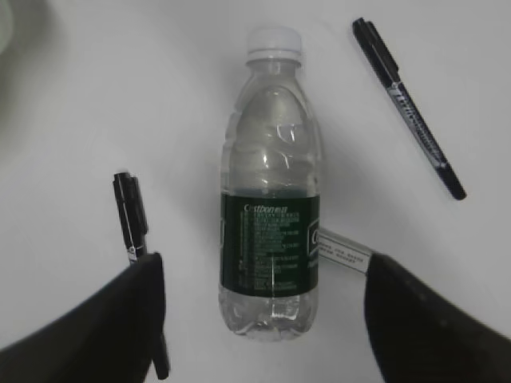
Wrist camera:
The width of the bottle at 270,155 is 5.6 centimeters.
